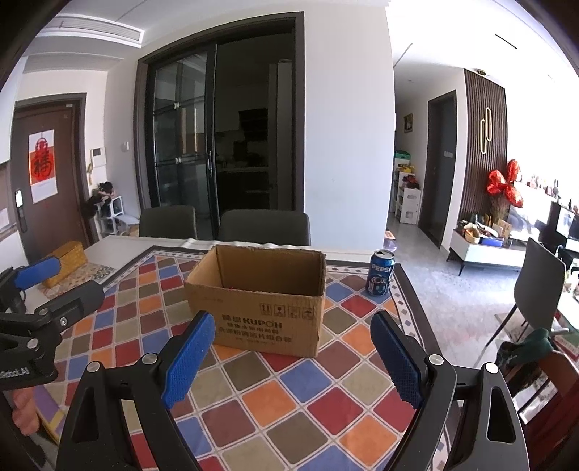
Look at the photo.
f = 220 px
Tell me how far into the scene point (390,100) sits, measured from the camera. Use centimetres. 110.9
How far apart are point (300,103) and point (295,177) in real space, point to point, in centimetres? 50.9
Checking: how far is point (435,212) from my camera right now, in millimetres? 2794
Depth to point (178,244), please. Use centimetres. 83.3
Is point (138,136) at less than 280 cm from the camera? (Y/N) Y
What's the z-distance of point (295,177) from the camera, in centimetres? 143.5
